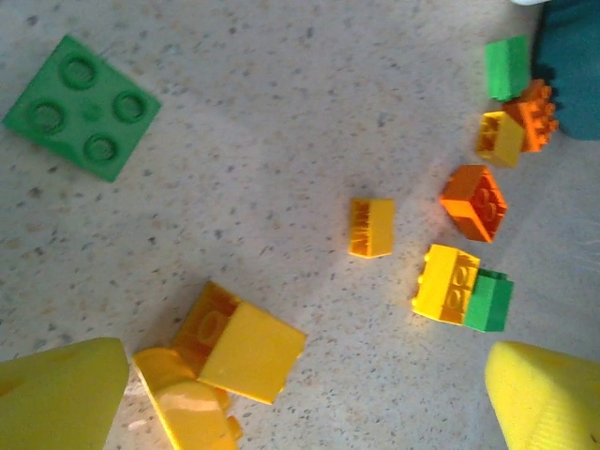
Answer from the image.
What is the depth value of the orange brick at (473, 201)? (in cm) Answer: Around 24 centimetres.
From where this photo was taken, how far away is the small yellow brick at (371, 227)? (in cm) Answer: Around 19 centimetres.
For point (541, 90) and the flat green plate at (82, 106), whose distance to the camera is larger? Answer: Point (541, 90).
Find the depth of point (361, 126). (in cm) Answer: Around 20 centimetres.
